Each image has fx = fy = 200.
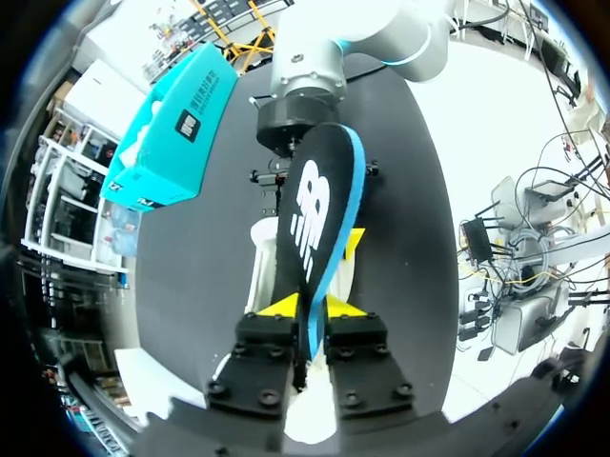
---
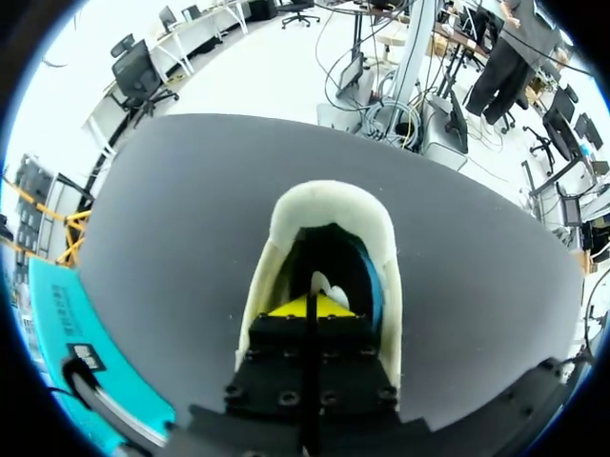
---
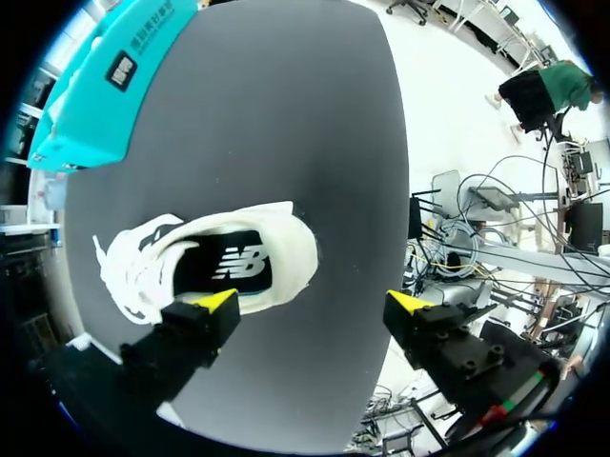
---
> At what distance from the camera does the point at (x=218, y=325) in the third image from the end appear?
26.9 cm
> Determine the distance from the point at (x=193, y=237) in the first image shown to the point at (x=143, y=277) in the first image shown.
24.5 cm
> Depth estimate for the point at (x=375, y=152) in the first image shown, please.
25.7 cm
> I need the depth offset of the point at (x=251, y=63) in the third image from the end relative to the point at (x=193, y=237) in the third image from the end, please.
153.8 cm
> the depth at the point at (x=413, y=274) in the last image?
88.7 cm
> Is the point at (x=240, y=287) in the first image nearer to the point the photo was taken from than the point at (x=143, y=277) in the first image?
yes
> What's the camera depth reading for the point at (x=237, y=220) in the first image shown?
30.1 cm
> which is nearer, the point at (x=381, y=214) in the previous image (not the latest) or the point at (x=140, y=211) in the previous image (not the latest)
the point at (x=381, y=214) in the previous image (not the latest)
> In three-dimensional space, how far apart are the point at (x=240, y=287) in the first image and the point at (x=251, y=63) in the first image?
274.7 cm
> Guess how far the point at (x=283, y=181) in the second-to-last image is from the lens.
20.5 cm
